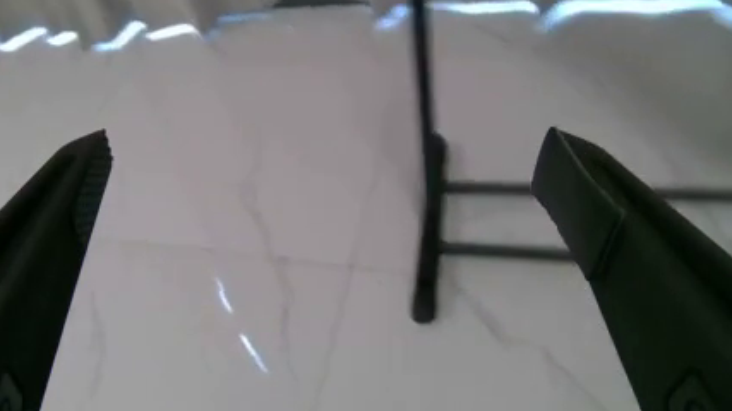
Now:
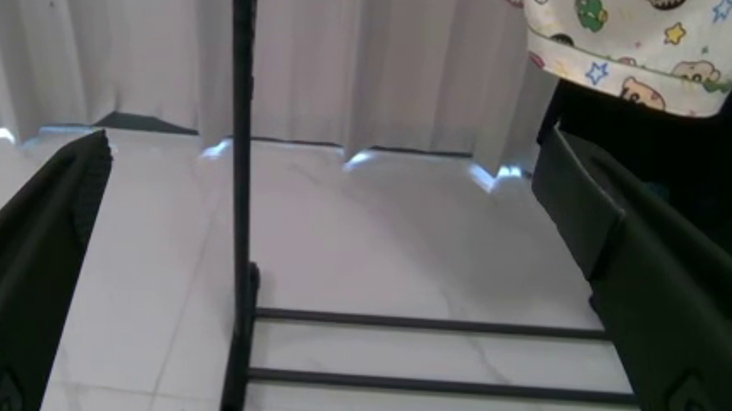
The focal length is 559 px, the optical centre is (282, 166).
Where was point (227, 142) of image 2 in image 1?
[403, 12]
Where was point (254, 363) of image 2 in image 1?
[447, 238]
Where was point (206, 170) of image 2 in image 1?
[384, 42]
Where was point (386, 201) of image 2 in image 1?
[593, 55]
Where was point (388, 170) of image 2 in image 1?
[598, 21]
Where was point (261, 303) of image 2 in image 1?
[451, 177]
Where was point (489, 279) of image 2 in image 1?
[730, 139]
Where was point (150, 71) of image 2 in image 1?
out of view
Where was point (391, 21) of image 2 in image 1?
out of view
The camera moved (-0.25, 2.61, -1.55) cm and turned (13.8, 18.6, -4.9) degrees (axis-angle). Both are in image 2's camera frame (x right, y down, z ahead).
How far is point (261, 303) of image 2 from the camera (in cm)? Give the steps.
Same point in image 1: (451, 177)
Lens distortion: small
With the camera's turn undone = (451, 177) rotated by (-13.8, -18.6, 4.9) degrees = (259, 319)
Shift in y = 319 - 303 = 16 px
Pixels from centre = 319 - 166 = 153 px
Depth = (focal length × move down - pixels from centre × move ahead) / shift = (559 × 2.61 - 153 × (-1.55)) / 16 = (1458.99 - (-237.15)) / 16 = 1696.14 / 16 = 106.0 cm
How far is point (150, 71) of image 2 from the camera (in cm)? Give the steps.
Same point in image 1: out of view, so can't triangulate
Estimated depth ≈ 156.2 cm
